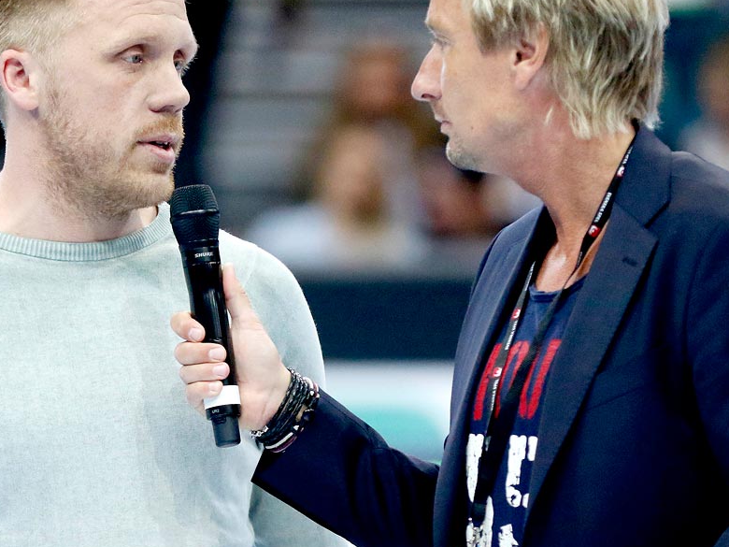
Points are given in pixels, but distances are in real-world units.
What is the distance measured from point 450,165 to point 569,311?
8.63 m

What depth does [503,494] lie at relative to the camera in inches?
155

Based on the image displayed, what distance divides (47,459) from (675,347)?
830 mm

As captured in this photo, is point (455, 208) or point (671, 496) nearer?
point (671, 496)

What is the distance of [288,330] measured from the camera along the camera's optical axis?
4474 millimetres

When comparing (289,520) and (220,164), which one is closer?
(289,520)

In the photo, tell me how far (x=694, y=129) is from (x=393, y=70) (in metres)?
1.34

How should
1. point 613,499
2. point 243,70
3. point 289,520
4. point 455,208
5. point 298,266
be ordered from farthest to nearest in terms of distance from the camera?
point 243,70 > point 455,208 > point 298,266 > point 289,520 > point 613,499

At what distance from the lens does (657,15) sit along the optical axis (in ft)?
13.4

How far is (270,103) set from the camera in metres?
15.1

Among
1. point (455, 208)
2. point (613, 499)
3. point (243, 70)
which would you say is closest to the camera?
point (613, 499)

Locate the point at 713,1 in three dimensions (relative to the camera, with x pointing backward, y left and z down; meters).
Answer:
(-14.35, -1.64, -1.28)

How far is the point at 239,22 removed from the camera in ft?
49.6

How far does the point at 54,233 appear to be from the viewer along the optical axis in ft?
13.7

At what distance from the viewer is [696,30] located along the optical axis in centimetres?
1401

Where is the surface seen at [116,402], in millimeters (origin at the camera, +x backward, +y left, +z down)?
(-4033, 331, 172)

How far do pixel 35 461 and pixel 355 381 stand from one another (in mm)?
2926

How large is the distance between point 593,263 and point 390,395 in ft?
9.37

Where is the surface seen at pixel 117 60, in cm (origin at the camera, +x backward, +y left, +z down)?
(-414, 34, -29)

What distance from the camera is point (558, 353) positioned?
3.86 meters

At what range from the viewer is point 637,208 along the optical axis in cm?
390

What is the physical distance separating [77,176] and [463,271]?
402cm

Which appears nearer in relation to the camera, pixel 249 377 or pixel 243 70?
pixel 249 377
